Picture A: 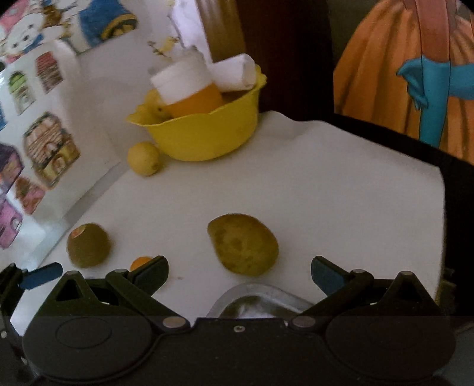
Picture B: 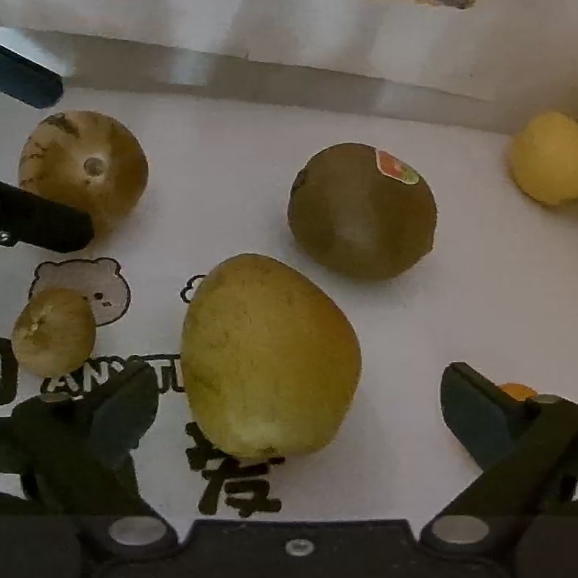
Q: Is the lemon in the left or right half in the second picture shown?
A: right
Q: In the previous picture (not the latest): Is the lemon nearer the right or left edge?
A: left
